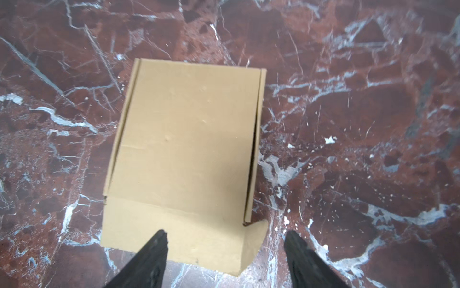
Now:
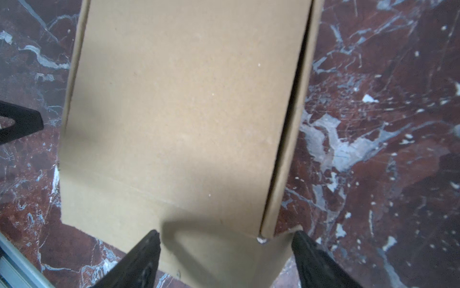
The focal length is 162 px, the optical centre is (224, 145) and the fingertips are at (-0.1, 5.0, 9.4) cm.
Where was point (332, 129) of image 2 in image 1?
[275, 163]
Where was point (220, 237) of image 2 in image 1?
[223, 229]
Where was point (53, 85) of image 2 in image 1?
[68, 139]
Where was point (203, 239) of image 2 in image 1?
[212, 233]
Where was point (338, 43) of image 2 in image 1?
[272, 117]
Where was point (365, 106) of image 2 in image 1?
[289, 150]
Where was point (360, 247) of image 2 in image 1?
[297, 228]
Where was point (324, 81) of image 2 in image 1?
[268, 137]
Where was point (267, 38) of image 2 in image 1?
[239, 125]
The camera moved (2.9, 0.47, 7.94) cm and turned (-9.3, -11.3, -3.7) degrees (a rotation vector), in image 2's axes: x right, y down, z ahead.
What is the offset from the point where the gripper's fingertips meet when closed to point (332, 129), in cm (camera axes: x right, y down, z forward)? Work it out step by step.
Same point in image 1: (275, 163)
Lens distortion: small
Without the rotation = (275, 163) rotated by (9.3, 11.3, 3.7) degrees = (312, 142)
Shift in x = 312 − 332 = -20 px
Pixels from centre = 312 − 224 = 88 px
Depth = (focal length × move right − pixels from centre × move ahead) / shift = (162 × 2.9 − 88 × 7.94) / (-20) = (469.8 − 698.72) / (-20) = -228.92 / (-20) = 11.4 cm
Right of the camera = (x − centre x) × depth / focal length = (332 − 224) × 11.4 / 162 = 7.6 cm
Down from the camera = (y − centre y) × depth / focal length = (129 − 145) × 11.4 / 162 = -1.1 cm
From the fingertips = (right, down, depth) − fingertips = (7.6, -1.1, 11.4) − (-0.1, 5.0, 9.4) = (7.7, -6.1, 2.0) cm
Would closing now pinch that exact spot? no
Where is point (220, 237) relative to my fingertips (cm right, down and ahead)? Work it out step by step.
Same point in image 1: (223, 229)
Lens distortion: small, but non-square pixels can throw off triangulation
Depth ≈ 8.6 cm
Right of the camera ≈ -0.2 cm
Down from the camera ≈ 4.6 cm
From the fingertips = (right, down, depth) − fingertips = (-0.2, 4.6, 8.6) − (-0.1, 5.0, 9.4) = (-0.1, -0.4, -0.8) cm
Would closing now pinch that exact spot? yes
